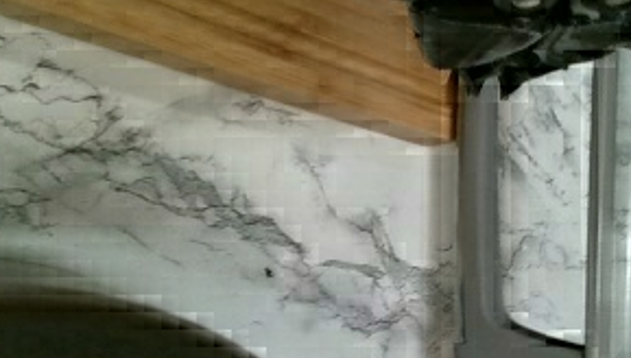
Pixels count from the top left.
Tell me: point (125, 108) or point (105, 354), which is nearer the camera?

point (105, 354)

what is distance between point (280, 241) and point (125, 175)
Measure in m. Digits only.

0.064

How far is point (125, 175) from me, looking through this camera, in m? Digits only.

0.246

